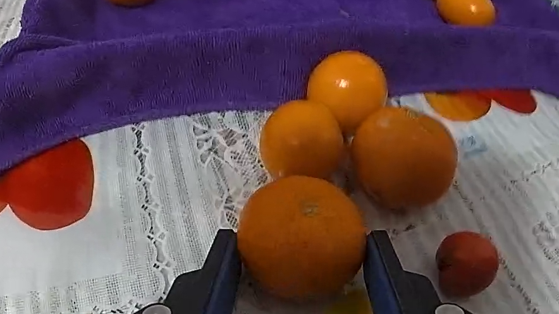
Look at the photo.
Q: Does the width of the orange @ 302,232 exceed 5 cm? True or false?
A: false
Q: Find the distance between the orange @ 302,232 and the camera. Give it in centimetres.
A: Somewhere near 10.5 cm.
